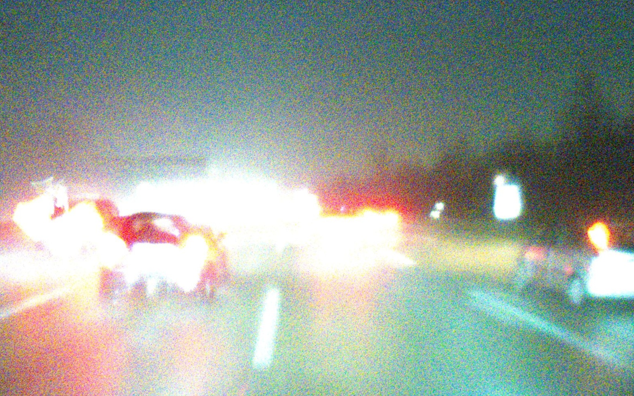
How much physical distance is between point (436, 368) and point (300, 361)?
1362 millimetres

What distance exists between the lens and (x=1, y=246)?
50.0 feet

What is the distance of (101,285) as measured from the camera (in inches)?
334

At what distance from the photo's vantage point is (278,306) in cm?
1020

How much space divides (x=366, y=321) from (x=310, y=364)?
242 centimetres

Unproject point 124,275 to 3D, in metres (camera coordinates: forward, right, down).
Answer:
(8.58, -2.50, 0.97)

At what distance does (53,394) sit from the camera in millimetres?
5337

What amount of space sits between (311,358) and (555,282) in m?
6.18

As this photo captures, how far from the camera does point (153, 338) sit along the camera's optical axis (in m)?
7.81

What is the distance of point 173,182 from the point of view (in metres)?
48.4

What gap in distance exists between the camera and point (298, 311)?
9858mm

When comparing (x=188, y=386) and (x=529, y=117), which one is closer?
(x=188, y=386)

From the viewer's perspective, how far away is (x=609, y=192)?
4094 centimetres

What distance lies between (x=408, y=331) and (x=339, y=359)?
182cm

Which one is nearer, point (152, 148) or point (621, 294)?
point (621, 294)

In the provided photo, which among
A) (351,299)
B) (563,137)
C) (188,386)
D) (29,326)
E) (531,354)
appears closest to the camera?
(188,386)

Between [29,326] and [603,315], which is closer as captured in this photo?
[29,326]

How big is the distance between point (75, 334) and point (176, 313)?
1557 millimetres

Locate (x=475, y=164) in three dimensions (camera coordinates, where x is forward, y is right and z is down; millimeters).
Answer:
(48451, 11659, -2382)

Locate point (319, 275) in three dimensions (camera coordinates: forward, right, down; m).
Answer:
(14.56, 0.05, 1.65)

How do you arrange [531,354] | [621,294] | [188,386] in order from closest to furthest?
[188,386], [531,354], [621,294]

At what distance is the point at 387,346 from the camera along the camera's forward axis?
738 cm

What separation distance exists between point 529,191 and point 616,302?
132 ft
